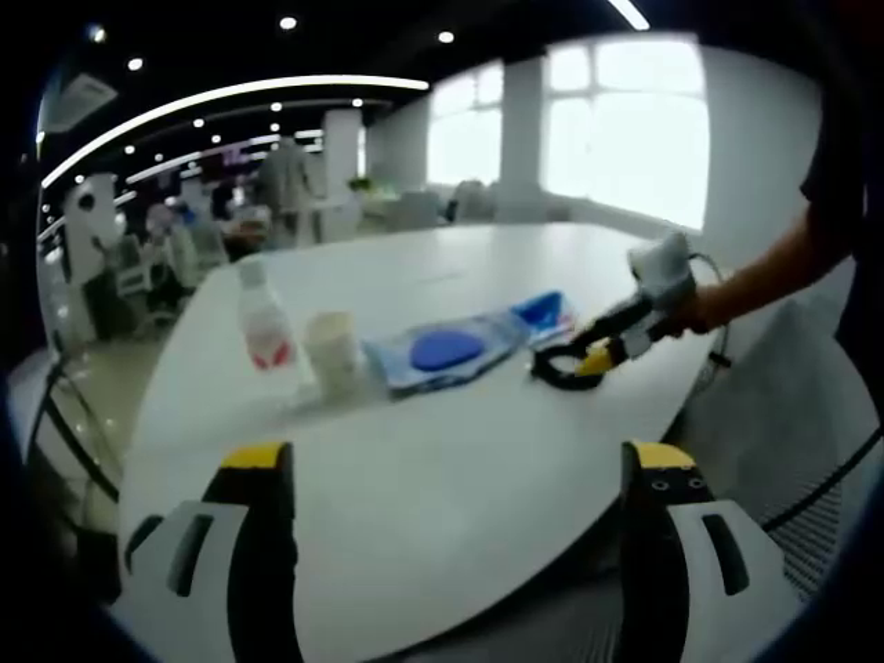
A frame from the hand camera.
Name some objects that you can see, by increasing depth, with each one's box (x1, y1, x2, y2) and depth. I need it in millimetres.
- clear plastic bottle: [238, 258, 298, 401], 256 mm
- beige paper cup: [304, 312, 356, 398], 288 mm
- blue wet wipes pack: [363, 311, 529, 396], 419 mm
- white office chair: [391, 192, 441, 231], 1646 mm
- white office chair: [452, 180, 494, 225], 2444 mm
- green potted plant: [348, 177, 374, 193], 3265 mm

